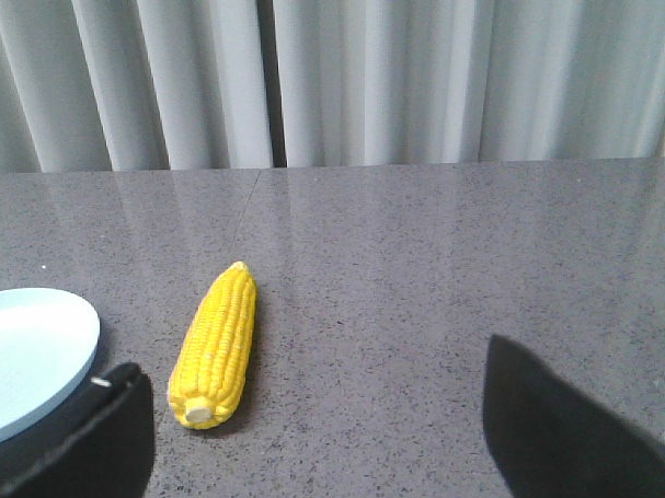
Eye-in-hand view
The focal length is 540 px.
If the gripper pulled the corn sideways toward itself, which way would the corn slide, left or right, from the camera's view?
Answer: right
If a crop mistakenly cut the corn out of the photo, which half was kept, right or left?
Answer: right
